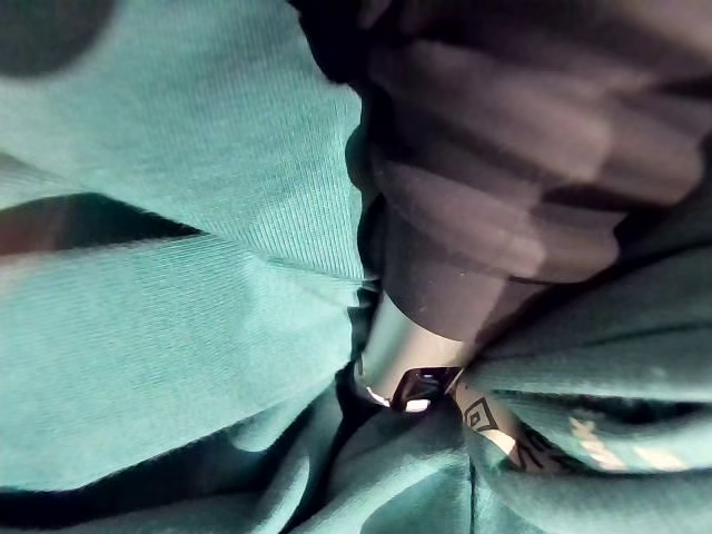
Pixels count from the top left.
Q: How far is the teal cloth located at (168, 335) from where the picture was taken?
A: 6.1 centimetres
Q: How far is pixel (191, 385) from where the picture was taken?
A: 6.5 centimetres
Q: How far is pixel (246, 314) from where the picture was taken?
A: 6.6 centimetres
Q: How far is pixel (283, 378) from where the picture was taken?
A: 7.7 centimetres
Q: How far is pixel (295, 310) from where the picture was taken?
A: 7.2 centimetres
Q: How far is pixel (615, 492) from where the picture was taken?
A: 5.5 centimetres
